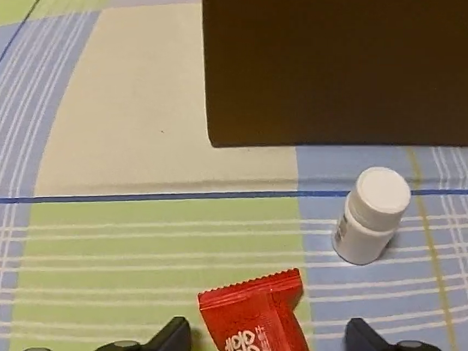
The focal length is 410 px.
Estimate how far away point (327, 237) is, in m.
0.20
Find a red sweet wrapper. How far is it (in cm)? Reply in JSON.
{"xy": [249, 317], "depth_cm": 16.5}
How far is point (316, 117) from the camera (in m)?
0.20
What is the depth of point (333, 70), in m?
0.17
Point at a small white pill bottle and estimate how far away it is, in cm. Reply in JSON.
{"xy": [379, 199], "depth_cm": 16.5}
